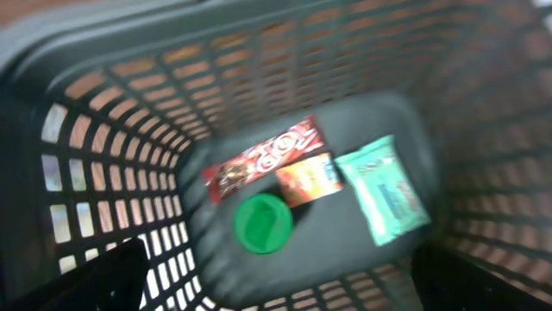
To crop away whatever lies beyond the long red bar wrapper, on the side opposite the mint-green packet at 385,190, which edge of the image would you trim, right or left? Answer in JSON.
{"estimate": "left"}
If someone named the wrong side of the mint-green packet at 385,190 for the long red bar wrapper from the camera's view, which side would the error say: right or left? Answer in JSON.
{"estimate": "right"}
Suppose the image is rotated 180 degrees. Which of the long red bar wrapper or the round green lid would end up nearer the bottom edge? Answer in JSON.
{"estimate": "the long red bar wrapper"}
